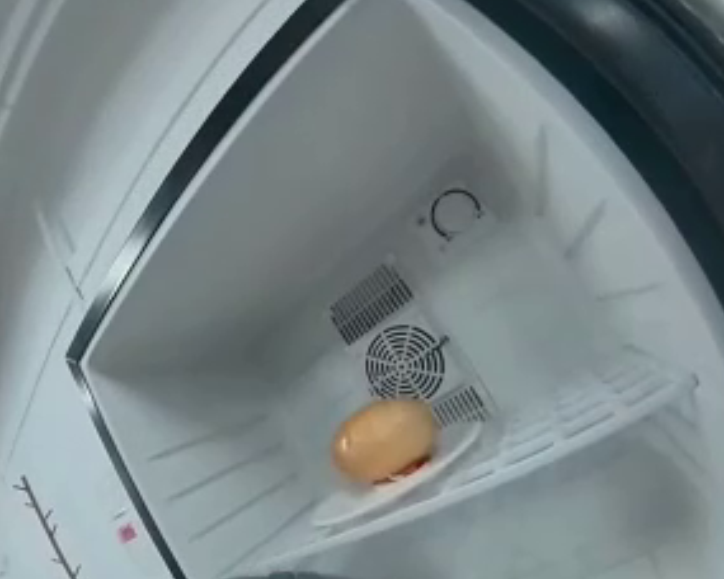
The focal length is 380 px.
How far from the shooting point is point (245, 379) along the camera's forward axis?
434 mm

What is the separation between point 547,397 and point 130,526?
1.348 meters

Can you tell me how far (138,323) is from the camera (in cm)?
29.1

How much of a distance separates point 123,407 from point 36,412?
2.125 metres

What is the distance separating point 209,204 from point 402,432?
20.9 cm

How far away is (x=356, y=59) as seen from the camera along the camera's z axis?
210mm

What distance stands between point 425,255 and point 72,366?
1.151ft

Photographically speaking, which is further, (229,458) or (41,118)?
(41,118)

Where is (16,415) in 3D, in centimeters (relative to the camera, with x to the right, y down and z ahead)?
(-216.7, 68.4, 174.9)

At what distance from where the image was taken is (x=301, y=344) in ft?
1.412

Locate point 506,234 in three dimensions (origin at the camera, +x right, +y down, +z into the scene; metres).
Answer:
(0.129, -0.051, 0.349)

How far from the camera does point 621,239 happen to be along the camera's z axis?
164mm

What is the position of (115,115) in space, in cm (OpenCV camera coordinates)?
(-89.1, -70.7, 127.7)

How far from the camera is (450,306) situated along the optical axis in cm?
36.6

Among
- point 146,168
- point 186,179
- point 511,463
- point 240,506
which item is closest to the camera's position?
point 511,463

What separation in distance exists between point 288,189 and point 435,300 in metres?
0.176

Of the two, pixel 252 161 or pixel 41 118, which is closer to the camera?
pixel 252 161

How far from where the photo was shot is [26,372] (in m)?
1.633

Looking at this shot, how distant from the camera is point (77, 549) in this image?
59.06 inches

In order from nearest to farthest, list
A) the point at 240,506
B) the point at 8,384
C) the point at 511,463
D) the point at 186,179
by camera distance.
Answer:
1. the point at 511,463
2. the point at 186,179
3. the point at 240,506
4. the point at 8,384

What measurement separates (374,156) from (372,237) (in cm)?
11.2

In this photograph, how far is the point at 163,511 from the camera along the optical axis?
25.3cm
